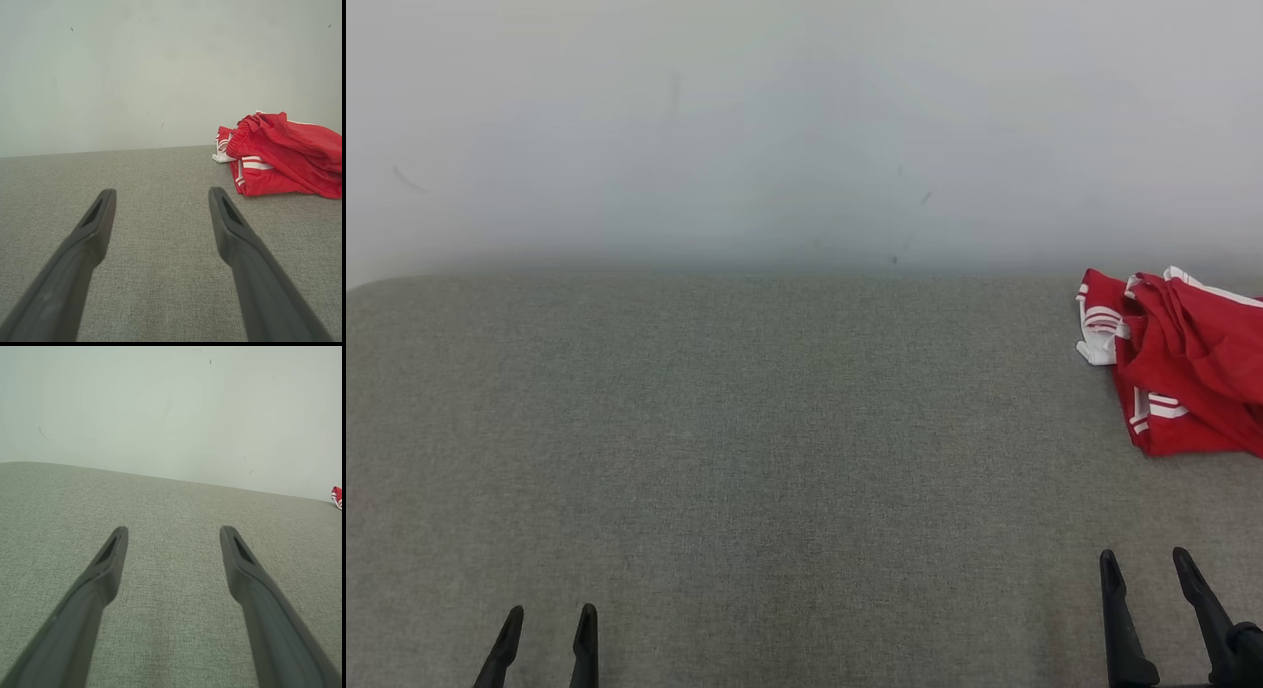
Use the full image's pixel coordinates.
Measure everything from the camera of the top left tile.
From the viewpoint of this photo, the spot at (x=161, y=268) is twenty-one centimetres away.
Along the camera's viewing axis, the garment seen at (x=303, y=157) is twenty-six centimetres out.
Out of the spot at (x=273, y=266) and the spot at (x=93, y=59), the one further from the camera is the spot at (x=93, y=59).
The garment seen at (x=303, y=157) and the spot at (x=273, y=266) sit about twenty-three centimetres from each other.
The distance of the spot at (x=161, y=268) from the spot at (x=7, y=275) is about fifteen centimetres.
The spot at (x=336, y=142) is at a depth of twenty-eight centimetres.
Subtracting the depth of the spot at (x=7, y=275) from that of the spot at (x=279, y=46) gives twenty-six centimetres.
